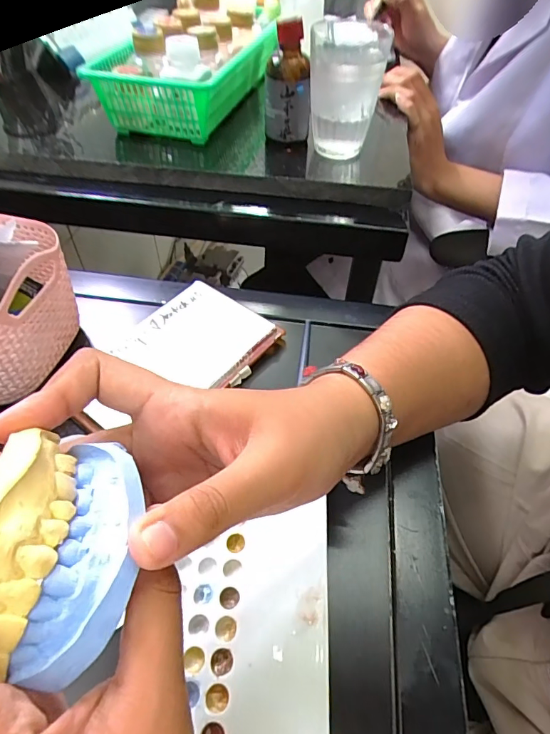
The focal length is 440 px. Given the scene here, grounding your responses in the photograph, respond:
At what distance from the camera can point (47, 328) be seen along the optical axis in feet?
0.98

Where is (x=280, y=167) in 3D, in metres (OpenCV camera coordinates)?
(0.005, -0.185, 0.407)

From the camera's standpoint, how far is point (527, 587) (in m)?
0.34

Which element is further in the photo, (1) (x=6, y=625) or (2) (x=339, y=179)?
(2) (x=339, y=179)

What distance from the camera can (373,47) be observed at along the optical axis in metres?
0.35

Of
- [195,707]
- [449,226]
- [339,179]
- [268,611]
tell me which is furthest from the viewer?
[449,226]

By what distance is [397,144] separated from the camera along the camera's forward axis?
44.2cm

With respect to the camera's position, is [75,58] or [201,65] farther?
[75,58]

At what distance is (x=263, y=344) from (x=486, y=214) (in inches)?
16.15

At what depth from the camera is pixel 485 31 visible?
0.56 metres

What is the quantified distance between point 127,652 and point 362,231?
347 mm

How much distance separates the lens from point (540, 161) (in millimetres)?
530

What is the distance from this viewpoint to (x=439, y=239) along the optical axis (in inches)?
23.34

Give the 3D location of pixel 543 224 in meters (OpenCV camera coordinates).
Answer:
(0.300, -0.160, 0.490)

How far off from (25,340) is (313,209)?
26.3cm

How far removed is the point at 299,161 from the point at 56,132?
0.43 metres

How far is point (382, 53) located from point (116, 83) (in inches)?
9.10

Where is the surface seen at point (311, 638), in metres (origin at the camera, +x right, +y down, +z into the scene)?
(0.018, 0.135, 0.218)

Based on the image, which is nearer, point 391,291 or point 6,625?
point 6,625

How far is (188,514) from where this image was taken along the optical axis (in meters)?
0.14

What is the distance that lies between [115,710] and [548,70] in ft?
2.10

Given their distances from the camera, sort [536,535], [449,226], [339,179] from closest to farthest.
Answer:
1. [536,535]
2. [339,179]
3. [449,226]

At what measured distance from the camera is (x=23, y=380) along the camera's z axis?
294 mm
